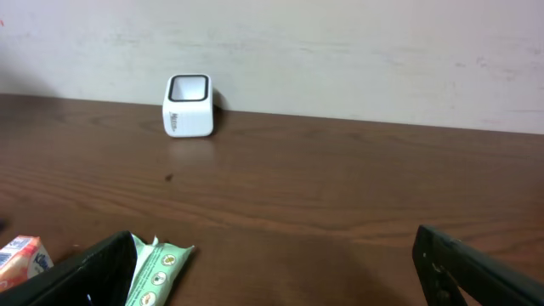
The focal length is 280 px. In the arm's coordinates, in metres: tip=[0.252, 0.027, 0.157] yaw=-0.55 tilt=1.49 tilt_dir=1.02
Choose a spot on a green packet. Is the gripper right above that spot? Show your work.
Green packet: at (161, 257)
Spot straight below the gripper: below the image
Error right in the image ≈ -0.101 m
Error up in the image ≈ 0.108 m
Image right, in the arm's axes = (cos(yaw), sin(yaw)) = (cos(-0.55), sin(-0.55)) = (0.853, -0.523)
Image up, in the arm's axes = (-sin(yaw), cos(yaw)) = (0.523, 0.853)
Move = error right × image right + error up × image up = -0.101 × (0.853, -0.523) + 0.108 × (0.523, 0.853) = (-0.030, 0.145) m
New position = tip + move = (0.252, 0.027) + (-0.030, 0.145) = (0.222, 0.172) m
Length of the move = √((-0.030)² + 0.145²) = 0.148 m
Lined up (within 0.02 m)? 0.148 ≥ 0.02, so no
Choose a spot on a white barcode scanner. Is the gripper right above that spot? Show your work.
White barcode scanner: at (188, 104)
Spot straight below the gripper: below the image
Error right in the image ≈ -0.146 m
Error up in the image ≈ 0.399 m
Image right, in the arm's axes = (cos(yaw), sin(yaw)) = (cos(-0.55), sin(-0.55)) = (0.853, -0.523)
Image up, in the arm's axes = (-sin(yaw), cos(yaw)) = (0.523, 0.853)
Move = error right × image right + error up × image up = -0.146 × (0.853, -0.523) + 0.399 × (0.523, 0.853) = (0.084, 0.417) m
New position = tip + move = (0.252, 0.027) + (0.084, 0.417) = (0.336, 0.444) m
Length of the move = √(0.084² + 0.417²) = 0.425 m
Lined up (within 0.02 m)? 0.425 ≥ 0.02, so no
